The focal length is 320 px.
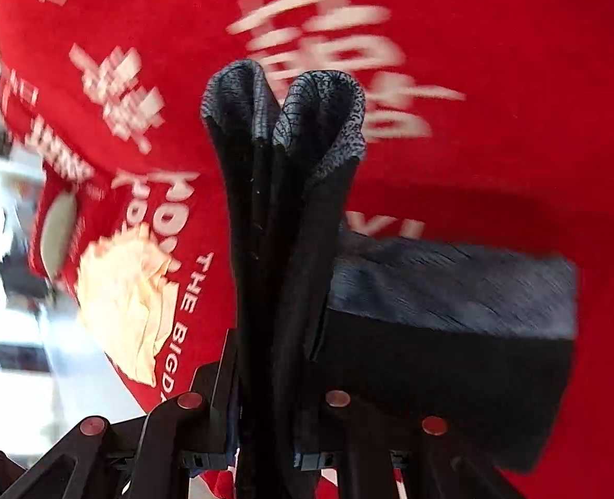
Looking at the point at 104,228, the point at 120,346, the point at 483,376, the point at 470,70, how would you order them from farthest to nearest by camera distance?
1. the point at 104,228
2. the point at 120,346
3. the point at 483,376
4. the point at 470,70

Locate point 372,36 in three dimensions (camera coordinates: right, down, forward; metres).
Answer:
(0.043, -0.125, 0.159)

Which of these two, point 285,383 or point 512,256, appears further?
point 512,256

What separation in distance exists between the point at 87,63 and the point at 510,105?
0.468m

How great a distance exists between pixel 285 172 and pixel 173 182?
2.003 feet

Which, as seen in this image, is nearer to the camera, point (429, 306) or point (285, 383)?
point (285, 383)

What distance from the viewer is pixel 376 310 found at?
10.60 inches

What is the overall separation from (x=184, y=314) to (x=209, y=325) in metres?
0.067

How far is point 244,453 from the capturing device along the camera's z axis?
82mm

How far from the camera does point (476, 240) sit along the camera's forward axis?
27.7cm

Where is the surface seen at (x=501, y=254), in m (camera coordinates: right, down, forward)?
(0.157, 0.003, 0.224)

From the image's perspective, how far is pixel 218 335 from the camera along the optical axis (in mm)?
423

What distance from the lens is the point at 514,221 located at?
0.231m

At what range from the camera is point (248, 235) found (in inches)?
3.58

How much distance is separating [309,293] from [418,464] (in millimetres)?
54

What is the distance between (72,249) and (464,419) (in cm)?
135.0

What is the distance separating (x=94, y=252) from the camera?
0.798m

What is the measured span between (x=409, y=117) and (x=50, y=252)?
4.611 feet

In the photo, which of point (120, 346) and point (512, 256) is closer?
point (512, 256)

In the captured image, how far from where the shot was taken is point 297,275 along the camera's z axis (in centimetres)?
8.8

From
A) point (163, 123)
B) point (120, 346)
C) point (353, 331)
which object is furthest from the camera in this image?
point (120, 346)

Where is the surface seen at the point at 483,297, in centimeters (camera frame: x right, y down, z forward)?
(13.6, 3.5, 21.7)

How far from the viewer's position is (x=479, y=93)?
0.508 feet
